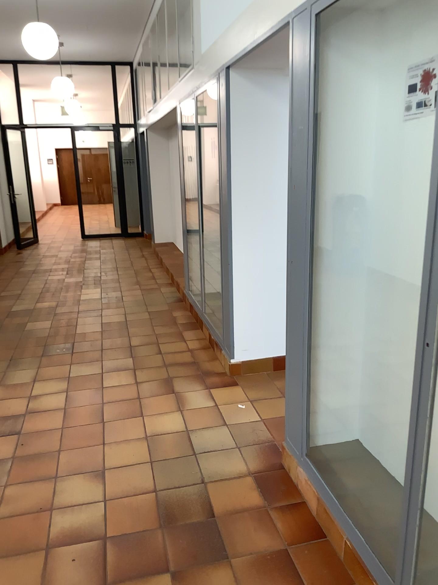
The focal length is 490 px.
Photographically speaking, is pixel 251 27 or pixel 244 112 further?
pixel 244 112

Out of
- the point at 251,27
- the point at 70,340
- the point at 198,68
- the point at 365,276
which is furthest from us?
the point at 70,340

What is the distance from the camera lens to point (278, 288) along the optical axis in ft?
11.7

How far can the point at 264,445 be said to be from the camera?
108 inches

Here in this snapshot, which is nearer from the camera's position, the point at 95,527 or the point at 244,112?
the point at 95,527

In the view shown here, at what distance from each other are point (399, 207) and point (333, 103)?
547 mm

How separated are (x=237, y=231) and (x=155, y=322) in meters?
1.70

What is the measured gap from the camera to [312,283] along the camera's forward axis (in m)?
2.34

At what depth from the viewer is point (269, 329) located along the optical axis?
3670 millimetres

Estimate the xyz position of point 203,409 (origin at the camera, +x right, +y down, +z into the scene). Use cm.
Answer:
(-10, 80, 317)

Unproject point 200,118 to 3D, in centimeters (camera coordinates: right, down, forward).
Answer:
(-15, -145, 420)

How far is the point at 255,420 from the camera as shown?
3025 mm

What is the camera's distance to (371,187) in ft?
7.42

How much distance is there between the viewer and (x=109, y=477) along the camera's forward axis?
2.50 meters

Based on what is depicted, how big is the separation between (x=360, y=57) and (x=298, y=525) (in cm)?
207

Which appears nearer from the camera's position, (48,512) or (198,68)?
(48,512)

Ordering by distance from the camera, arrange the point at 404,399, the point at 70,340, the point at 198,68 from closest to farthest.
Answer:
the point at 404,399
the point at 198,68
the point at 70,340

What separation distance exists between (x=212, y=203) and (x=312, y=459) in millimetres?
2448

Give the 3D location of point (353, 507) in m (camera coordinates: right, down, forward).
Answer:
(0.58, 0.94, 2.07)

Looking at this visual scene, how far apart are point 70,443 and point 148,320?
7.00 ft

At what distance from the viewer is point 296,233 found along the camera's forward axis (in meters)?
2.21

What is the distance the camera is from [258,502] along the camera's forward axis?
229 cm

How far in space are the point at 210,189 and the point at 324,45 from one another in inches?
90.0
